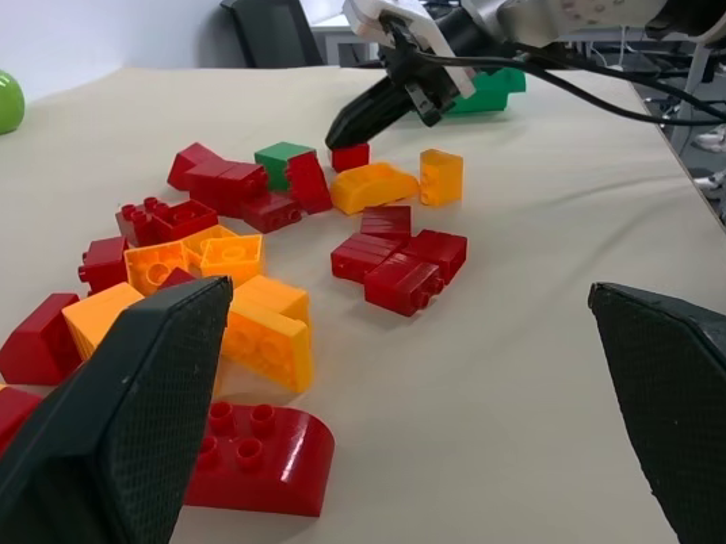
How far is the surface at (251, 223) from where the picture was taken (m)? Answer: 0.368
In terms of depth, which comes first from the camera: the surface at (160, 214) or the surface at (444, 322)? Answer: surface at (444, 322)
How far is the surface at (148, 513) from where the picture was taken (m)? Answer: 0.068
